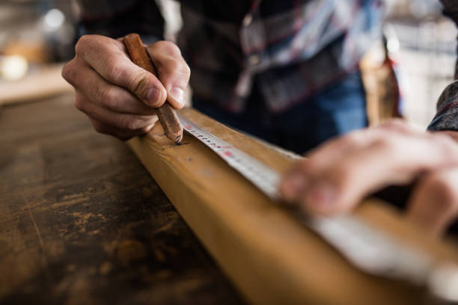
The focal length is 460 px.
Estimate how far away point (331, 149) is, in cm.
23.4
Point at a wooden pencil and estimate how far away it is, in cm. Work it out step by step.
Position in the image: (149, 66)
Edges: (129, 34), (179, 143)
Apparent span = √((179 − 129)² + (143 − 34)²) = 120 px
Actual span ≈ 9.5 cm
Depth = focal length × actual span ÷ apparent span = 460 × 9.5 ÷ 120 = 36.4 cm
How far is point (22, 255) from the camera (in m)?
0.278
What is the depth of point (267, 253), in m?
0.217
